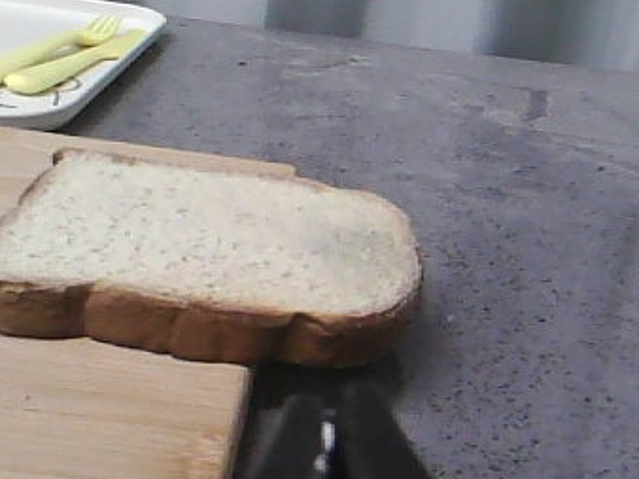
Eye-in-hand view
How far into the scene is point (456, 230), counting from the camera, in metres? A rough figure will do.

~0.42 m

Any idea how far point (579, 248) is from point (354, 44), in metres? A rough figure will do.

~0.36 m

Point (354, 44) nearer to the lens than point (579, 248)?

No

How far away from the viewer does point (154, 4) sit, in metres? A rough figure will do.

~0.77 m

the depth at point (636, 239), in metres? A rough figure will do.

~0.43 m

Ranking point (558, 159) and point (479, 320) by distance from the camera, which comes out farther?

Point (558, 159)

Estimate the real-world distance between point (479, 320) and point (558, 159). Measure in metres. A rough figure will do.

~0.21 m

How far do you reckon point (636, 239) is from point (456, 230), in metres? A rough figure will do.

~0.09 m

